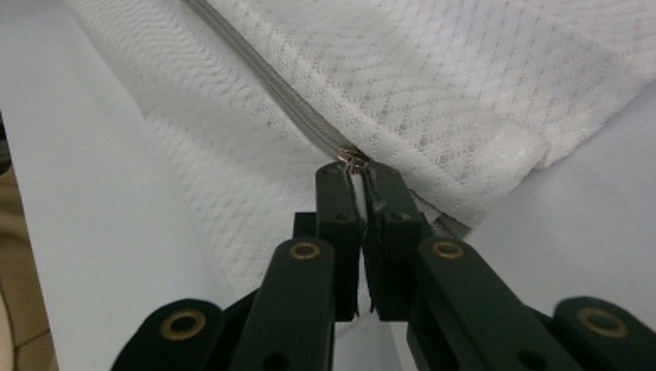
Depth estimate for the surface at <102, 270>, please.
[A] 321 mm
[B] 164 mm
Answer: B
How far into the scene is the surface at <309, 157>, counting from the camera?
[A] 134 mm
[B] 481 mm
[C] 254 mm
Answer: A
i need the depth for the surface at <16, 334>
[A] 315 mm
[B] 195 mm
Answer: B
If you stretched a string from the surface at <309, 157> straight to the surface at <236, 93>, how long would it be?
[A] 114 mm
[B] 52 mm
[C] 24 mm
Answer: B
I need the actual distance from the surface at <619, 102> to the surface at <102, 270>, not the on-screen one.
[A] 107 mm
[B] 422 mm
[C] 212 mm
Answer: C
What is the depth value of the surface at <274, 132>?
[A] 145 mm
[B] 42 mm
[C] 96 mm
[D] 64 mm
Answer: A
